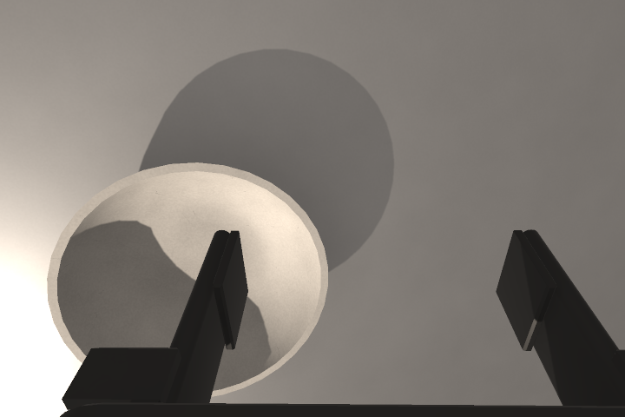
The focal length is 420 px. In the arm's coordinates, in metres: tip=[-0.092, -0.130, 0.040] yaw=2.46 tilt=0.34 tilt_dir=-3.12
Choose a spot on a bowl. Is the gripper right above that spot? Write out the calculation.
Bowl: at (160, 254)
Going straight down, the gripper lands at: (304, 173)
Gap right in the image ≈ -0.061 m
Gap up in the image ≈ -0.029 m
Image right, in the arm's axes = (cos(yaw), sin(yaw)) = (cos(2.46), sin(2.46)) = (-0.777, 0.630)
Image up, in the arm's axes = (-sin(yaw), cos(yaw)) = (-0.630, -0.777)
Move = gap right · image right + gap up · image up = -0.061 · (-0.777, 0.630) + (-0.029) · (-0.630, -0.777) = (0.066, -0.016) m
Goal = tip + move = (-0.092, -0.130) + (0.066, -0.016) = (-0.026, -0.146) m
Distance to move = √(0.066² + (-0.016)²) = 0.068 m
Lined up (within 0.02 m)? 0.068 ≥ 0.02, so no
